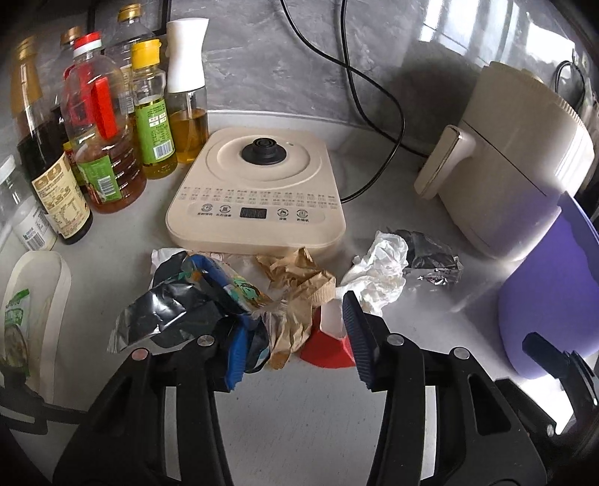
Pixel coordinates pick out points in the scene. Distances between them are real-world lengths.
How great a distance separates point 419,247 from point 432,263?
2.0 cm

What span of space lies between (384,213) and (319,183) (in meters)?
0.093

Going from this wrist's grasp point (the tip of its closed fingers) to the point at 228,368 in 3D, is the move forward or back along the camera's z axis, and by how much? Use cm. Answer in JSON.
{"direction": "back", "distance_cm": 6.4}

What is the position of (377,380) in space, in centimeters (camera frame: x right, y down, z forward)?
(2.7, 4.8, 6.5)

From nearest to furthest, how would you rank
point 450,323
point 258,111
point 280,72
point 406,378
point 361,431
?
point 406,378 < point 361,431 < point 450,323 < point 280,72 < point 258,111

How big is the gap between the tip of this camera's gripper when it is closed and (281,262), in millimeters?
42

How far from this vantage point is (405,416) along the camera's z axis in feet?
0.136

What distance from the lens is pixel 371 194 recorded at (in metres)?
0.294

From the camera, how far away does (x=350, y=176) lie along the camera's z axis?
318 mm

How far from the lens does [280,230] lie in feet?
0.640

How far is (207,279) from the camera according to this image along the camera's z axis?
90 mm

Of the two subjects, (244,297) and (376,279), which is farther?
(376,279)

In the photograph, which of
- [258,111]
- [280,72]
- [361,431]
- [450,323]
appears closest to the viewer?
[361,431]

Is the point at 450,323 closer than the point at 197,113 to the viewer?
Yes

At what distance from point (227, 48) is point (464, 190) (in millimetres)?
388

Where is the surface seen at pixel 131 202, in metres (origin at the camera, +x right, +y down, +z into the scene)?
(-0.206, -0.047, 0.225)

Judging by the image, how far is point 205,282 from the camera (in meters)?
0.091

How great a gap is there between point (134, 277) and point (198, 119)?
21.7 centimetres

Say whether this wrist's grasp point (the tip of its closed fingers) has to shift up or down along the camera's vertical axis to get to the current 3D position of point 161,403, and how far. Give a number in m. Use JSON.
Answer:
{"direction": "down", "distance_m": 0.019}

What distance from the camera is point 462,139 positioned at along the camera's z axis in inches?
7.90

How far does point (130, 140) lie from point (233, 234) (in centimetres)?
17.5

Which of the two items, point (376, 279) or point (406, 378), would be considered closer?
point (406, 378)

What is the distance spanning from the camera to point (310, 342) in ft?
0.447

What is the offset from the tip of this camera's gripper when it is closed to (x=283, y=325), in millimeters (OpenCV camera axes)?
(-9, 13, -8)

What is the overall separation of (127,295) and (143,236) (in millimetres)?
70

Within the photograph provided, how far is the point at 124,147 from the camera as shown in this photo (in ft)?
0.604

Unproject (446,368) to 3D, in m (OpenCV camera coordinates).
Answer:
(0.053, 0.046, 0.060)
